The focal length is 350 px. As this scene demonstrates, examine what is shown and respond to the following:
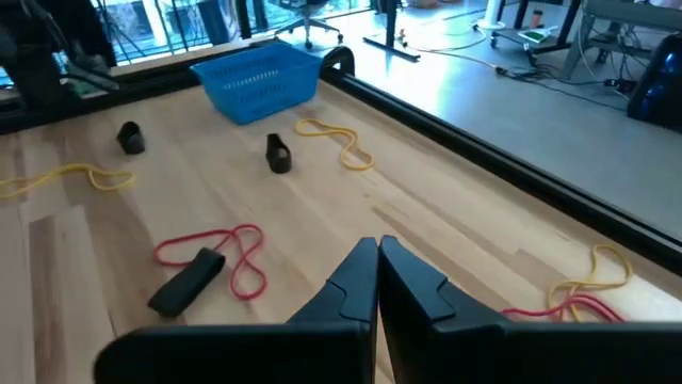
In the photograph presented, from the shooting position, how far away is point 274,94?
1.517ft

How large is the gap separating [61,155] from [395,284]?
0.490 m

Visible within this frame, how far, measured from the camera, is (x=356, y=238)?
302 mm

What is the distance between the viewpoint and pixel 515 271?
27.3 centimetres

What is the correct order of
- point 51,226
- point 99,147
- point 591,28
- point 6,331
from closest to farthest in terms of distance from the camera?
point 6,331, point 51,226, point 99,147, point 591,28

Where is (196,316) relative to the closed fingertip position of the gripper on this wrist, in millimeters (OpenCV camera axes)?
(-119, 71, 138)

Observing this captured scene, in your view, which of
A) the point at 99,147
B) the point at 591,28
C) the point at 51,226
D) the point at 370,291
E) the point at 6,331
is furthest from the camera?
the point at 591,28

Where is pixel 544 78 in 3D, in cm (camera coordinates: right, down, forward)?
(151.6, -87.1, 265.1)

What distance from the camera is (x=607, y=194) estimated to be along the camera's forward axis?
1594 millimetres

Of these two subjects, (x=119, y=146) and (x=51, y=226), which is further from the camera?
(x=119, y=146)

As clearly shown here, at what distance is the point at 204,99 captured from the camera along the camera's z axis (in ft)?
1.711

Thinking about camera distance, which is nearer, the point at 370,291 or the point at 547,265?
the point at 370,291

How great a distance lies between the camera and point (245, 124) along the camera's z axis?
1.513 ft

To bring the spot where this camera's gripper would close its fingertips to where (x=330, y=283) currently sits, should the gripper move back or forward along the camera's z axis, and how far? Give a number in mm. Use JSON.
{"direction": "back", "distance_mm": 38}

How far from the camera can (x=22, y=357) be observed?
0.739 ft

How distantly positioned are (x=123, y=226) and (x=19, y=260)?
78 mm

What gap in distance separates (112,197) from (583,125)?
245.6 centimetres

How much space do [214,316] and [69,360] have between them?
3.60 inches

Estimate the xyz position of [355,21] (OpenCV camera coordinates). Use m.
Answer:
(0.081, -1.767, 3.597)

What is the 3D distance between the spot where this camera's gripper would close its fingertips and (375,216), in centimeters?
21.6

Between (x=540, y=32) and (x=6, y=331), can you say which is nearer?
(x=6, y=331)

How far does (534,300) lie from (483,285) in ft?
0.120

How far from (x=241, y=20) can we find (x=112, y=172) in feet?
7.579

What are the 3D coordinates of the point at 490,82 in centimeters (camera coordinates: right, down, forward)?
(108.3, -82.2, 260.8)

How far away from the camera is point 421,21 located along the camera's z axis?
12.758 ft

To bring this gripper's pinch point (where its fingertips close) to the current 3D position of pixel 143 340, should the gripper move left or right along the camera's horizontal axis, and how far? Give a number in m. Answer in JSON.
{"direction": "left", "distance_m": 0.030}

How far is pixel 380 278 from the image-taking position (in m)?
0.082
